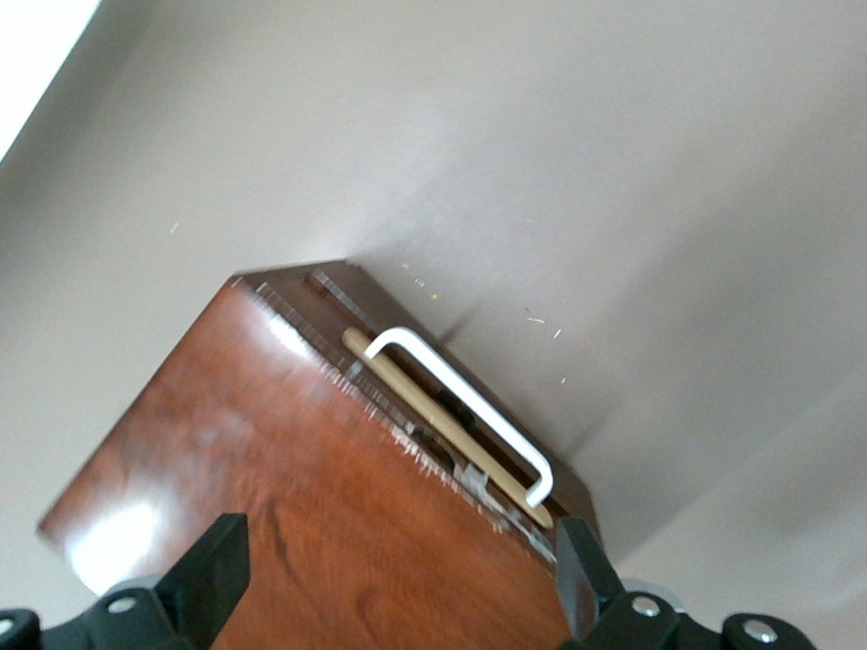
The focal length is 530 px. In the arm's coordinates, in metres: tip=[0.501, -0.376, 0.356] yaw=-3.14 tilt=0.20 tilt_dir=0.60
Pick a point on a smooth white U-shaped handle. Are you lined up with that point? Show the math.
Smooth white U-shaped handle: pixel (401, 337)
Spot straight below the gripper: (489, 319)
Offset right in the picture ≈ -0.049 m
Offset up in the picture ≈ 0.015 m (as if seen from straight overhead; perspective puts the point's pixel below the landing spot)
Picture right, in the arm's axes = (cos(yaw), sin(yaw)) = (cos(-3.14), sin(-3.14)) = (-1.000, -0.002)
Picture up, in the arm's axes = (-sin(yaw), cos(yaw)) = (0.002, -1.000)
Move = offset right · picture right + offset up · picture up = -0.049 · (-1.000, -0.002) + 0.015 · (0.002, -1.000) = (0.049, -0.015) m
Goal = tip + move = (0.501, -0.376) + (0.049, -0.015) = (0.550, -0.391) m
Length of the move = √(0.049² + (-0.015)²) = 0.051 m
Lined up (within 0.02 m)? 0.051 ≥ 0.02, so no
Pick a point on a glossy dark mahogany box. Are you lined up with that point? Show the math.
Glossy dark mahogany box: pixel (384, 549)
Spot straight below the gripper: (489, 319)
Offset right in the picture ≈ -0.052 m
Offset up in the picture ≈ -0.115 m
Picture right, in the arm's axes = (cos(yaw), sin(yaw)) = (cos(-3.14), sin(-3.14)) = (-1.000, -0.002)
Picture up, in the arm's axes = (-sin(yaw), cos(yaw)) = (0.002, -1.000)
Move = offset right · picture right + offset up · picture up = -0.052 · (-1.000, -0.002) + (-0.115) · (0.002, -1.000) = (0.052, 0.115) m
Goal = tip + move = (0.501, -0.376) + (0.052, 0.115) = (0.553, -0.261) m
Length of the move = √(0.052² + 0.115²) = 0.126 m
Lined up (within 0.02 m)? 0.126 ≥ 0.02, so no
